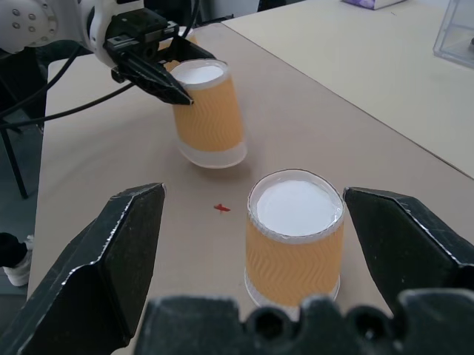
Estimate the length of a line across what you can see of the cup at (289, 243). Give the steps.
Real size ≈ 5.6 cm
Opposite edges: (246, 241), (342, 246)
Size in pixels = √((342 − 246)² + (246 − 241)²) = 96 px
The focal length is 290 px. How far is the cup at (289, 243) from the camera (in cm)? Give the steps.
Depth = focal length × real size / size in pixels = 290 × 5.6 / 96 = 16.9 cm
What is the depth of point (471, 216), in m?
0.24
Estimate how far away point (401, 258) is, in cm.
7.2
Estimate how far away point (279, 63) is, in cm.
50.7
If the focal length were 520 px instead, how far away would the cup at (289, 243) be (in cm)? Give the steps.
Depth = focal length × real size / size in pixels = 520 × 5.6 / 96 = 30.3 cm
